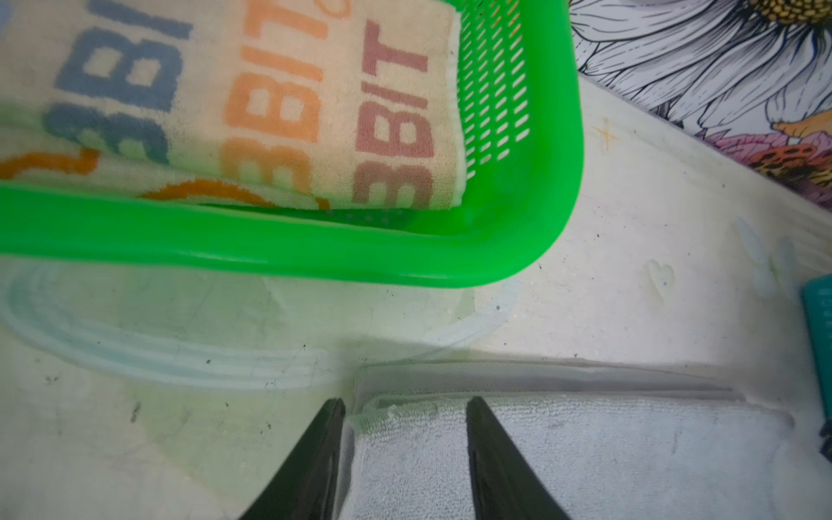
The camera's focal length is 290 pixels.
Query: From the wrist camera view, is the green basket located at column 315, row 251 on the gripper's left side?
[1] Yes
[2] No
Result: [1]
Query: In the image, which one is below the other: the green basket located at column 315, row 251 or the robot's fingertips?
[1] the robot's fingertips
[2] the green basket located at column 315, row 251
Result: [1]
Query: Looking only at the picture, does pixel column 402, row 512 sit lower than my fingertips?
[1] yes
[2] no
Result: [1]
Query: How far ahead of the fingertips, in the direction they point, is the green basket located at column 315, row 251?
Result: 0.012m
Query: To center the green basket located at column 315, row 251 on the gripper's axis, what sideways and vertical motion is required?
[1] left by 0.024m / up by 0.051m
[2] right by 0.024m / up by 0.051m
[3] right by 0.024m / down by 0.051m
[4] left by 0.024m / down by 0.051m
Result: [1]
